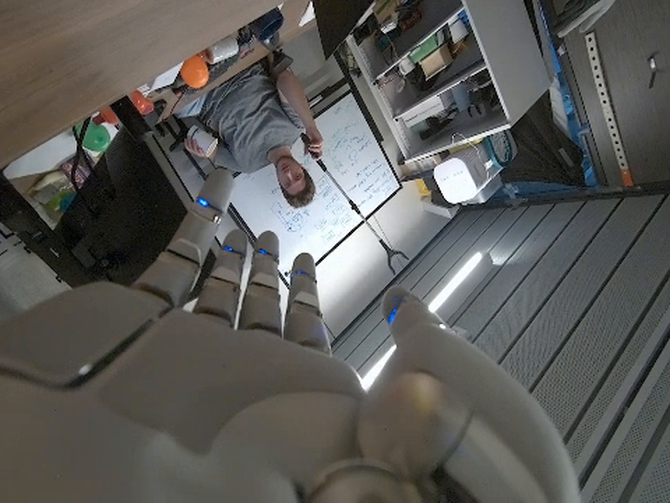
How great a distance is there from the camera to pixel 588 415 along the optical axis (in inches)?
47.65

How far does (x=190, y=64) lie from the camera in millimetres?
829

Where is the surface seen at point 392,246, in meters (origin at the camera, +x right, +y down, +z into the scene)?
(0.502, -0.036, 2.724)

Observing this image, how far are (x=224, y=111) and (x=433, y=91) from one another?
1446 mm

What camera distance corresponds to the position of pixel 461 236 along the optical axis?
2704mm

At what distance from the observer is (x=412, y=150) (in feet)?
8.260

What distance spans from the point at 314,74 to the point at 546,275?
1.929m

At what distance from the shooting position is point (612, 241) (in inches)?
70.12

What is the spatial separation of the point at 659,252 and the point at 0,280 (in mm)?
2679

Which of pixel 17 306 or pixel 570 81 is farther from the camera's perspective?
pixel 570 81

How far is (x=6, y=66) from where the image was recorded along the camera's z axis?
28.0cm

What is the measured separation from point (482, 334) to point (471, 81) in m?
1.431

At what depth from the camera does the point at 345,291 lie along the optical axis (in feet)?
8.417

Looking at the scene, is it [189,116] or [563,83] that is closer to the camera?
[189,116]

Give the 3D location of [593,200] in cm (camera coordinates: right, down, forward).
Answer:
(172.4, -31.1, 212.6)

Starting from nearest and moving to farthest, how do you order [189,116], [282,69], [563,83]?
[282,69]
[189,116]
[563,83]

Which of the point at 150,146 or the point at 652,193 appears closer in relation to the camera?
the point at 150,146

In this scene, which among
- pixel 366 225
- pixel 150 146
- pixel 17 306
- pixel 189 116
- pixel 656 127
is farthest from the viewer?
pixel 366 225

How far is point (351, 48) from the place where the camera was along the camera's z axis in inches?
92.16

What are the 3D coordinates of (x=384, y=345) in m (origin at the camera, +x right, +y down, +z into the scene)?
(0.344, 0.615, 2.169)

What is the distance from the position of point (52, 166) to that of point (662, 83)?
102.71 inches

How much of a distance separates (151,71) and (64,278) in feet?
1.493

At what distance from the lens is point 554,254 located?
1.941 m
